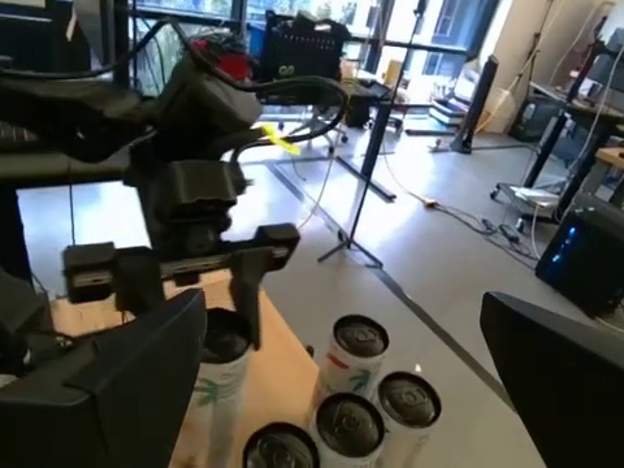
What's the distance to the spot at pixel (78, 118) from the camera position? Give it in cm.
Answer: Estimated at 35 cm.
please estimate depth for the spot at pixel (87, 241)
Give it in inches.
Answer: It's 87 in away.
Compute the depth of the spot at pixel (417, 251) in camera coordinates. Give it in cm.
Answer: I'd say 276 cm.
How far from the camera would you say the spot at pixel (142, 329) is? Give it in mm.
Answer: 80 mm or so.
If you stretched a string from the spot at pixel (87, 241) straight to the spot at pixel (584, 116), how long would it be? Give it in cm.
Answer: Somewhere around 326 cm.
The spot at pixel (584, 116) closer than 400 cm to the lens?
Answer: Yes
